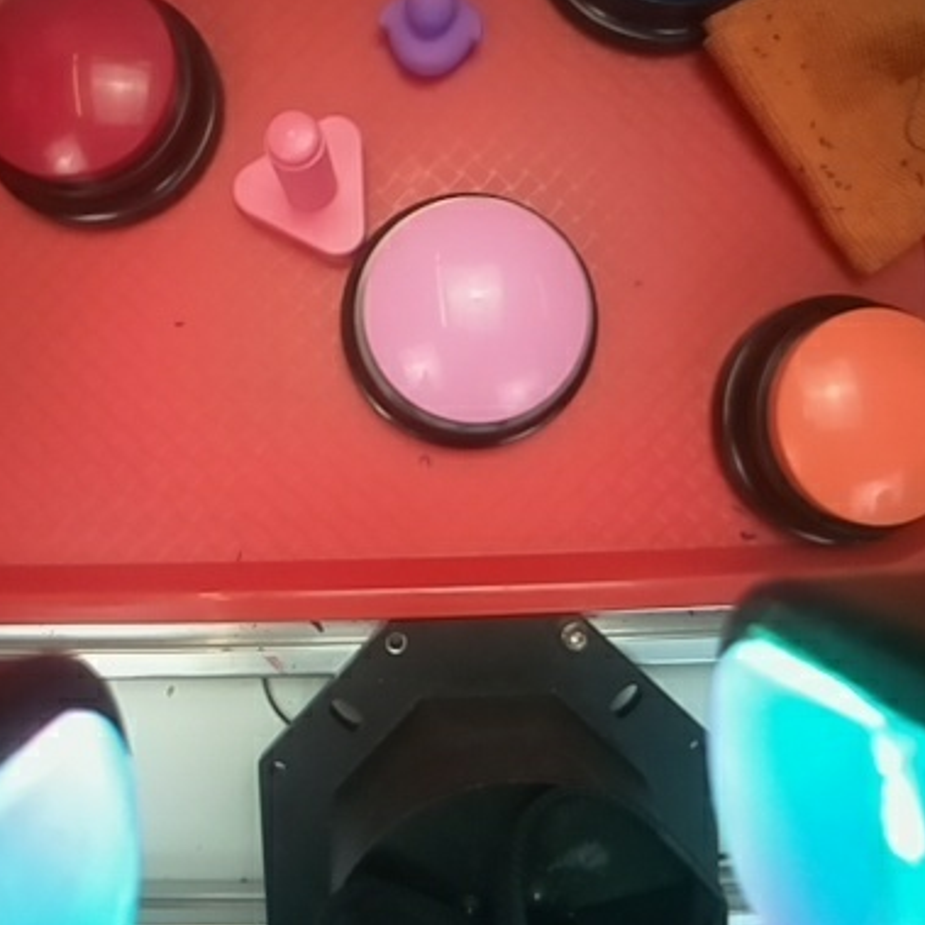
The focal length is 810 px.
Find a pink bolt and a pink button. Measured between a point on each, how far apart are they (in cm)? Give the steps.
Pink bolt: at (298, 147), depth ≈ 22.8 cm
Pink button: at (472, 318), depth ≈ 25.0 cm
Offset in the image plane ≈ 6.8 cm
Depth offset = 25.0 - 22.8 = 2.2 cm
Distance = √(offset in the image plane² + depth offset²) = √(6.8² + 2.2²) = 7.1 cm
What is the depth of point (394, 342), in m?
0.249
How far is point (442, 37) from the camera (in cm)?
27.0
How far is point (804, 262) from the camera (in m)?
0.284
